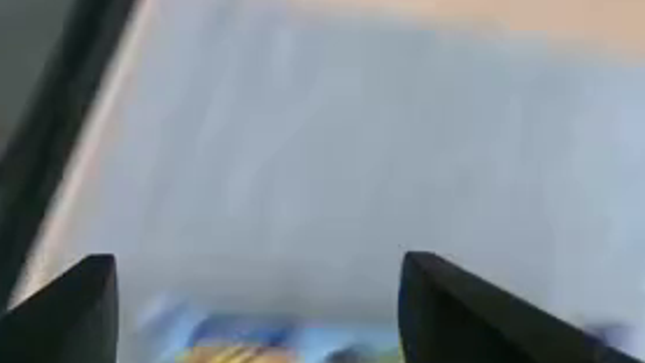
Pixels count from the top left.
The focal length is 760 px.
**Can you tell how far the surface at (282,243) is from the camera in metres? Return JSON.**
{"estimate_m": 0.247}

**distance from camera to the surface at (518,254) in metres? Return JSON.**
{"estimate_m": 0.244}

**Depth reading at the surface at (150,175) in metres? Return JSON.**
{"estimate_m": 0.256}

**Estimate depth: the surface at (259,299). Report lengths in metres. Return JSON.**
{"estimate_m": 0.241}

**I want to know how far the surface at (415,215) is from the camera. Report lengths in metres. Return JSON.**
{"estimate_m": 0.249}

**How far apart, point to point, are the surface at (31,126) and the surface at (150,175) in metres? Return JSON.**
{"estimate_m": 0.051}

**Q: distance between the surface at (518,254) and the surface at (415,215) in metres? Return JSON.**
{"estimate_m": 0.032}

